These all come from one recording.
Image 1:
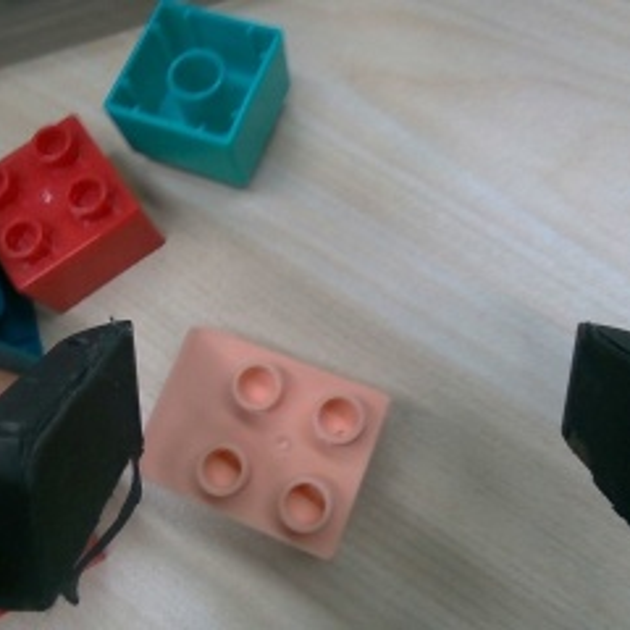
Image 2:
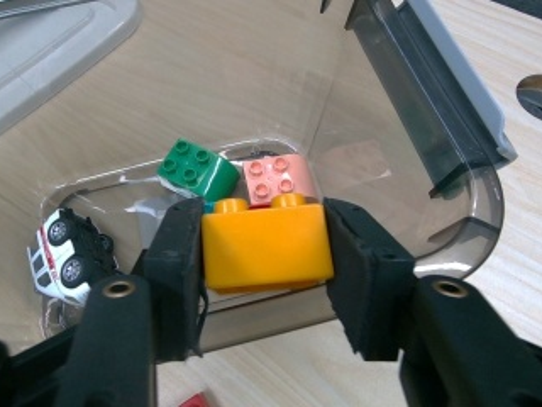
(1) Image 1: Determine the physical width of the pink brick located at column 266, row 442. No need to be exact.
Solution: approx. 4 cm
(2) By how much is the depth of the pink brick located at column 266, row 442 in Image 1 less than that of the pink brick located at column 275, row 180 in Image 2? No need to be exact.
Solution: 13 cm
